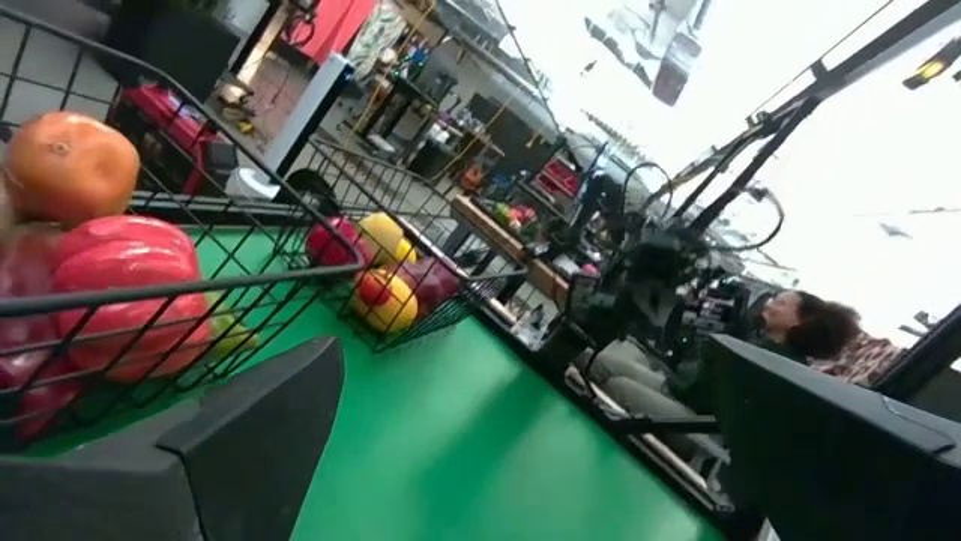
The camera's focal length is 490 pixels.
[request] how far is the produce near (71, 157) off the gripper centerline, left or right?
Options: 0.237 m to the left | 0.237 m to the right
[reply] 0.237 m to the left
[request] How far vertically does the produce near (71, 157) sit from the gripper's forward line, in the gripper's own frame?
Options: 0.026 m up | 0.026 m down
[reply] 0.026 m up
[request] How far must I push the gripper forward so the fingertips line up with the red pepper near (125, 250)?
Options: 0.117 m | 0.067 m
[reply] 0.117 m
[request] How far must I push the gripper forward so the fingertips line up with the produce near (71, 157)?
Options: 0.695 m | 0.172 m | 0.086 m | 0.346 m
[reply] 0.172 m
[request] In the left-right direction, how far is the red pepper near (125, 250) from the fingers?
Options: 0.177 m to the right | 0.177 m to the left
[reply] 0.177 m to the left
